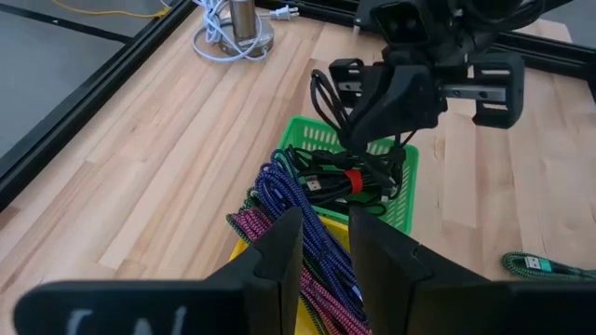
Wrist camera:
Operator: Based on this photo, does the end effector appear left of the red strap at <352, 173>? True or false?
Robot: True
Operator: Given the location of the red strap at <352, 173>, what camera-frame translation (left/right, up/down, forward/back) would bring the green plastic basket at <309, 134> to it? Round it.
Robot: Right by 5 cm / down by 5 cm / back by 4 cm
